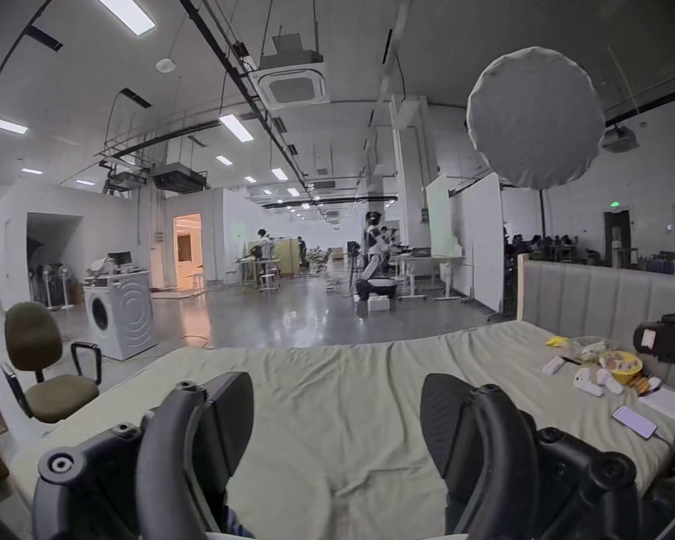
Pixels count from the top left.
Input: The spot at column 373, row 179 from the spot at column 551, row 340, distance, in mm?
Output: Approximately 7408 mm
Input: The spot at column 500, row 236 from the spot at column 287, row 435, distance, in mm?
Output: Approximately 2966 mm
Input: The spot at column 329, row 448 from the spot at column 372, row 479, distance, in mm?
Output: Approximately 140 mm
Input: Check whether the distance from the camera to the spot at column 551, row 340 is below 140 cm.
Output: Yes
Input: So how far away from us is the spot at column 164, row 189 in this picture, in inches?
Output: Approximately 237 in
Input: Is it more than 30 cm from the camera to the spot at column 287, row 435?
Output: Yes
